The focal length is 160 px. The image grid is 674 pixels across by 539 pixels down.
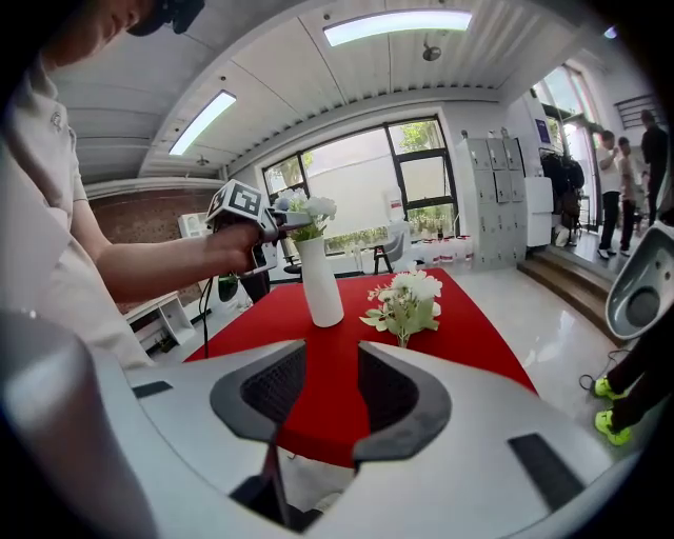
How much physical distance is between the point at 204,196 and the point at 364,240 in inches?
139.51

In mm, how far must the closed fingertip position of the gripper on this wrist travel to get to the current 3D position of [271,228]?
230

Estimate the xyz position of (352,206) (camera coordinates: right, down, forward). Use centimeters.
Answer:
(33.2, -109.3, 287.0)

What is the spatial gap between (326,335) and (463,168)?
2.76m

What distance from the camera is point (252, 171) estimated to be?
9.413 ft

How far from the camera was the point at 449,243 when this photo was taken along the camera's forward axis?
81.75 inches

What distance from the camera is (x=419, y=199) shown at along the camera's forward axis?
2.50 meters

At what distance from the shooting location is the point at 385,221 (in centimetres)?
279.5

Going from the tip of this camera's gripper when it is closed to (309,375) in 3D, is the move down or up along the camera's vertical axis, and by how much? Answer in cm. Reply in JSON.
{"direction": "down", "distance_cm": 16.3}

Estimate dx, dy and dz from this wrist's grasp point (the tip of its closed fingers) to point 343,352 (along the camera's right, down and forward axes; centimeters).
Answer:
(2.7, 13.4, 21.1)

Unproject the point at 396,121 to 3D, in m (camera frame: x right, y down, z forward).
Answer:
(1.066, -2.473, 2.084)

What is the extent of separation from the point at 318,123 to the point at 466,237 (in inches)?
117.15

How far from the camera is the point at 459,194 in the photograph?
6.851 ft

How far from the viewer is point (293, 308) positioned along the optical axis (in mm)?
566

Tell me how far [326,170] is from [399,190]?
1508 millimetres

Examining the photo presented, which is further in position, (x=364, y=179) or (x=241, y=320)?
(x=364, y=179)

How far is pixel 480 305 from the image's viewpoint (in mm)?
1301

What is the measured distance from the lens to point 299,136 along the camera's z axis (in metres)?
2.34

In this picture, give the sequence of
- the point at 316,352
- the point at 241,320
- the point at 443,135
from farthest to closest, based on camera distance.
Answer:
the point at 443,135
the point at 241,320
the point at 316,352

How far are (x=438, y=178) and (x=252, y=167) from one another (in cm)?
363.4

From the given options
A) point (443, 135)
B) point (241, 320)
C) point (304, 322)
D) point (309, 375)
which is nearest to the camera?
point (309, 375)

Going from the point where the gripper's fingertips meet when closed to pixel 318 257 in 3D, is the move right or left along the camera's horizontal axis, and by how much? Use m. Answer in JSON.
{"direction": "left", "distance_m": 0.032}

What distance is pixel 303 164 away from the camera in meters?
2.81

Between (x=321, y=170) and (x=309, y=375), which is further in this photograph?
(x=321, y=170)

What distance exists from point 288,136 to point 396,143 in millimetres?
1913

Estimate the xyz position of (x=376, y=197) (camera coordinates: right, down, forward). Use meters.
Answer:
(0.755, -1.222, 2.691)

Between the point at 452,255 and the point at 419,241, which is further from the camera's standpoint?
the point at 419,241
